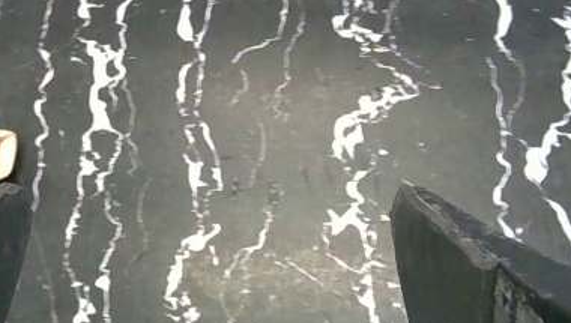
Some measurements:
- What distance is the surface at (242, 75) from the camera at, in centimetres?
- 39.8 centimetres
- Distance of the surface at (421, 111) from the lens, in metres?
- 0.388 metres
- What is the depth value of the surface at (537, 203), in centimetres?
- 37.0 centimetres
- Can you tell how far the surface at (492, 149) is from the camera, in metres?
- 0.380 metres
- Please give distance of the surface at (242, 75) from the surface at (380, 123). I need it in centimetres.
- 8.8 centimetres
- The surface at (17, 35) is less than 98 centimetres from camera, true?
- Yes
